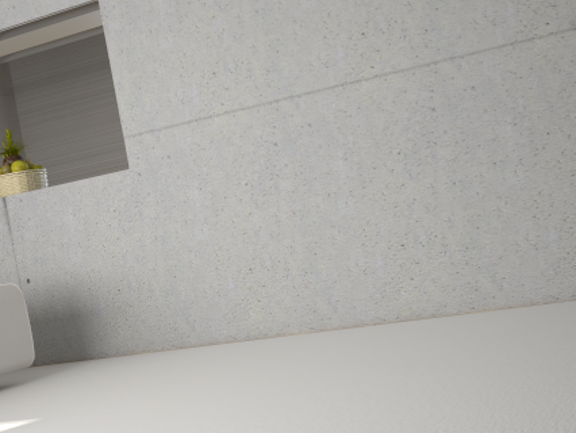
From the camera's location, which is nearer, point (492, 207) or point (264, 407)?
point (264, 407)

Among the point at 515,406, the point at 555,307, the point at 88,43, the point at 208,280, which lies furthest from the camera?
the point at 88,43

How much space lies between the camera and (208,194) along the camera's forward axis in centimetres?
630

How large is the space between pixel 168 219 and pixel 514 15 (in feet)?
7.12

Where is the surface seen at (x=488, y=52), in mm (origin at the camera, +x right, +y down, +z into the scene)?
(917, -752, 5475)

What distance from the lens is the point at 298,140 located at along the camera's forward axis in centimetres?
600

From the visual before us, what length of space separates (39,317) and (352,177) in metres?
2.21

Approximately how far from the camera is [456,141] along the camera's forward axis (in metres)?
5.59

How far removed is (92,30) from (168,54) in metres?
1.29

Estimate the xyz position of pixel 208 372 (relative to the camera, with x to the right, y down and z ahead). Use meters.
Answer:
(-0.34, 0.68, 5.20)

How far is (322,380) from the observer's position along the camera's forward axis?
435 cm

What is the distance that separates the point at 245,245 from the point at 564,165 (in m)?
1.73

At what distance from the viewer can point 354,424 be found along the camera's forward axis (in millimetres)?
3411

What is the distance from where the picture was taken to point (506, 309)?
5526 mm

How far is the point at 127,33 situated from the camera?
21.2ft

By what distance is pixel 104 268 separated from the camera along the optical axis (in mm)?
6685

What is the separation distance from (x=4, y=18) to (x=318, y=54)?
2061 mm

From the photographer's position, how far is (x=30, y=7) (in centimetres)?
677

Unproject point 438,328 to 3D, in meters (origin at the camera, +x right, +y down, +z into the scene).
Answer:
(0.66, 0.49, 5.28)

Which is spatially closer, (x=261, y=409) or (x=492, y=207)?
(x=261, y=409)

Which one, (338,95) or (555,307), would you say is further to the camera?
(338,95)

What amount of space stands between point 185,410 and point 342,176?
1.98 metres

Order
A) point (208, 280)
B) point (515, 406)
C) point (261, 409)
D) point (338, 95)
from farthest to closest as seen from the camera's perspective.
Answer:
point (208, 280) → point (338, 95) → point (261, 409) → point (515, 406)
